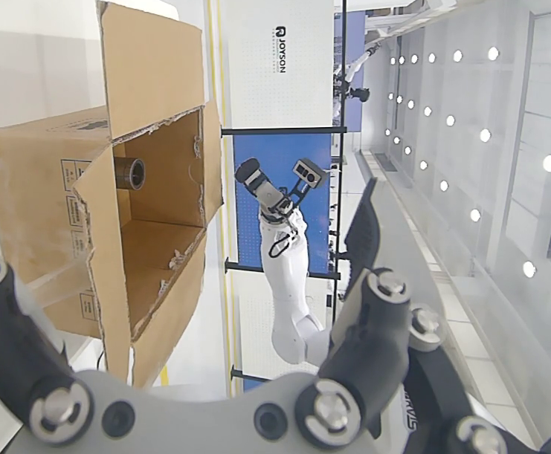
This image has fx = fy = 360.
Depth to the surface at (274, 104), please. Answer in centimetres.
Its depth is about 320.2 centimetres.

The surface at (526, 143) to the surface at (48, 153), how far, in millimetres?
Close to 6362 millimetres.

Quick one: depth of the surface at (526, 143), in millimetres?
Close to 5399 millimetres.

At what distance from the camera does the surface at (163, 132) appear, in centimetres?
58.4 centimetres, roughly.

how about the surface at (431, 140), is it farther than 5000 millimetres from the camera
Yes

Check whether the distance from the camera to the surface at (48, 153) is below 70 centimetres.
Yes

